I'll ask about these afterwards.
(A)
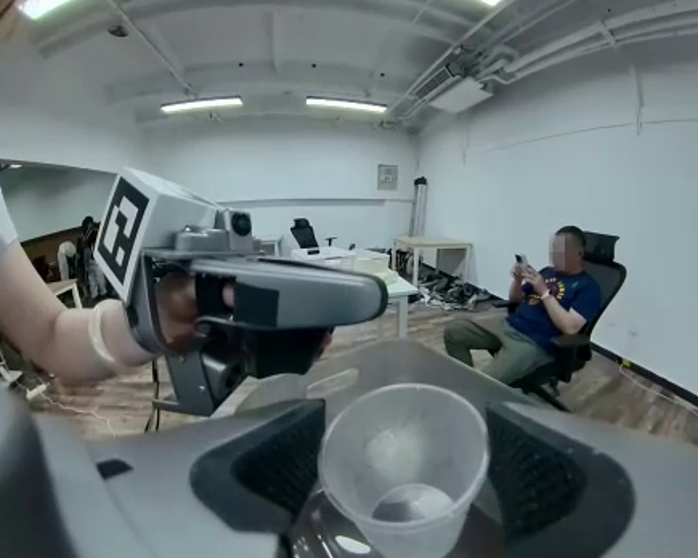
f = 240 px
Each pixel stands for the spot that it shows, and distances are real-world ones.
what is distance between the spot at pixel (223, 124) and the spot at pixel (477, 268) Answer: 5.17m.
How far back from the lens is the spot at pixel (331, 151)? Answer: 4.52m.
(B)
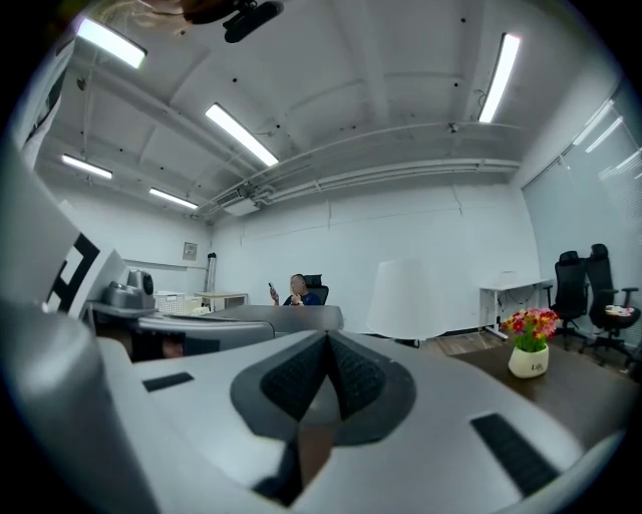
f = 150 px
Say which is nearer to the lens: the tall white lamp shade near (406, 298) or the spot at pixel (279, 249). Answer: The tall white lamp shade near (406, 298).
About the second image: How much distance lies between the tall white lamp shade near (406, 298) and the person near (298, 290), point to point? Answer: 1.49m.
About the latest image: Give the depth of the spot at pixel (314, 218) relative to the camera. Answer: 3.03m.
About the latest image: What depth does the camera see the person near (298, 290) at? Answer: 1.66m.
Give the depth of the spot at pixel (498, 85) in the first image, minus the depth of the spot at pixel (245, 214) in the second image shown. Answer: -1.56m.
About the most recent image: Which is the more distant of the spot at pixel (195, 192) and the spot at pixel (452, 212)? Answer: The spot at pixel (195, 192).
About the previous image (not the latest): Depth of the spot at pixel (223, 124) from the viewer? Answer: 4.06m.
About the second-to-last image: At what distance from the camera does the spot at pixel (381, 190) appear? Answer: 4.89m.
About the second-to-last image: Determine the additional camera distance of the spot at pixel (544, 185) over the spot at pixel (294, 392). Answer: 1.65m.
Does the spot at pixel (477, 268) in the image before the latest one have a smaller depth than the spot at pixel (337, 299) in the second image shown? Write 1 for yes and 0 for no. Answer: 0
